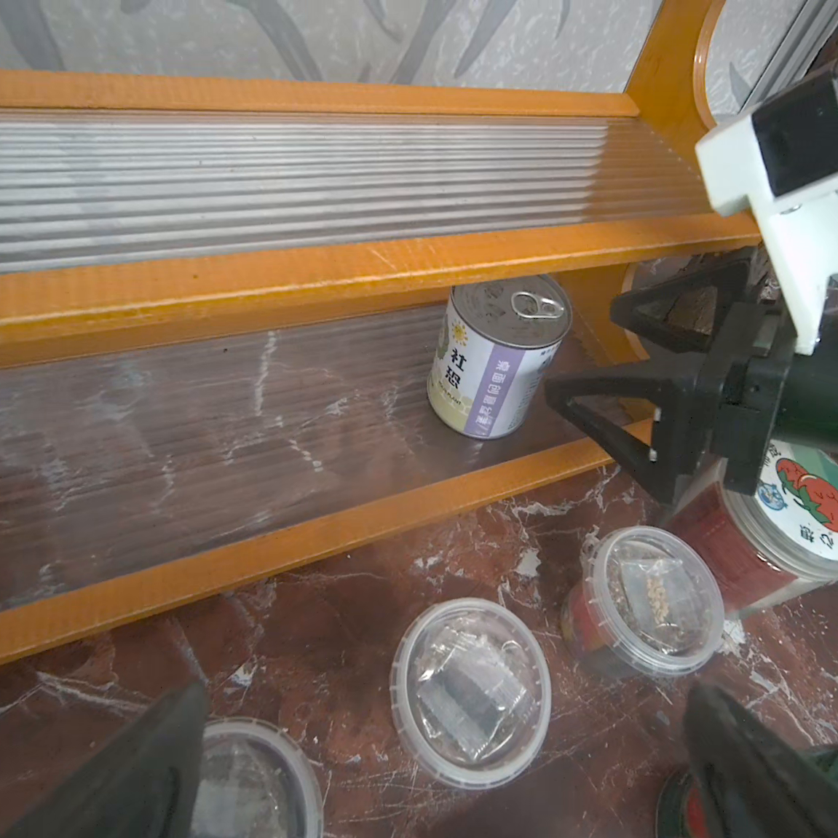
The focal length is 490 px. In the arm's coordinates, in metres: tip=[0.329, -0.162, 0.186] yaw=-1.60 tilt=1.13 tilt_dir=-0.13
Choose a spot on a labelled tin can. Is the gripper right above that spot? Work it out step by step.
Labelled tin can: at (496, 362)
Going straight down, the gripper lands at: (361, 783)
Gap right in the picture ≈ 0.052 m
Gap up in the picture ≈ 0.186 m
Picture right, in the arm's axes = (cos(yaw), sin(yaw)) = (cos(-1.60), sin(-1.60)) = (-0.029, -1.000)
Picture up, in the arm's axes = (-sin(yaw), cos(yaw)) = (1.000, -0.029)
Move = gap right × picture right + gap up × picture up = 0.052 × (-0.029, -1.000) + 0.186 × (1.000, -0.029) = (0.184, -0.057) m
New position = tip + move = (0.329, -0.162) + (0.184, -0.057) = (0.513, -0.219) m
Distance to move = √(0.184² + (-0.057)²) = 0.193 m
Lined up (within 0.02 m)? 0.193 ≥ 0.02, so no
